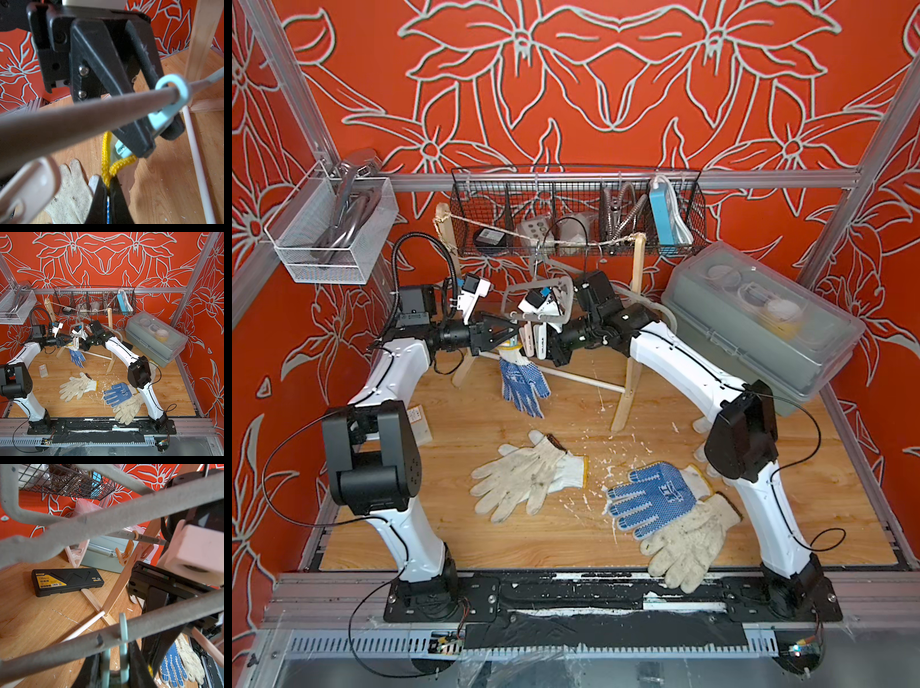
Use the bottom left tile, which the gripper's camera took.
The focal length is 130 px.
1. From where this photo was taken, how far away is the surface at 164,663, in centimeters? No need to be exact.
The depth is 41 centimeters.
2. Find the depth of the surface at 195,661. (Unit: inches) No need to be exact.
Its depth is about 19 inches.
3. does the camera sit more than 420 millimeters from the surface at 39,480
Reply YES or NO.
NO.
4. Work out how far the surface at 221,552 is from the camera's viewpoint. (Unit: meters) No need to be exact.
About 0.06 meters from the camera.
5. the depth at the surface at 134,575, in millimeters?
The surface at 134,575 sits about 142 millimeters away.
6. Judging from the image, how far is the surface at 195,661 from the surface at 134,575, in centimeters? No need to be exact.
It's about 54 centimeters.
